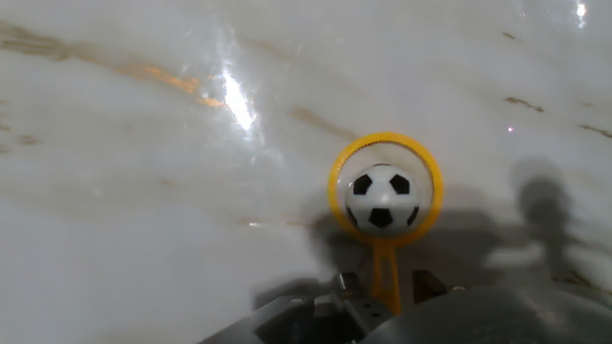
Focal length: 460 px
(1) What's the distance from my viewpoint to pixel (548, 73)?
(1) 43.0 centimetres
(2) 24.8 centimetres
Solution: (2)
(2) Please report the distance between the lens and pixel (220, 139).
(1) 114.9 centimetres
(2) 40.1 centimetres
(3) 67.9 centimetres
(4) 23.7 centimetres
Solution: (4)
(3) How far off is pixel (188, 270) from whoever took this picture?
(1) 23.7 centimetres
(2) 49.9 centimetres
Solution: (1)
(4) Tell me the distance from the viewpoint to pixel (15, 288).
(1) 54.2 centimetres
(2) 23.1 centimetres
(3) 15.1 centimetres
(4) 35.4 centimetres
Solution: (2)
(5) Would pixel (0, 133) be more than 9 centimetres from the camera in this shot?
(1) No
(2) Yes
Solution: (2)
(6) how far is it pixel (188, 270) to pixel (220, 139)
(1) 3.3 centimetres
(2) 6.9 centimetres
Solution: (2)
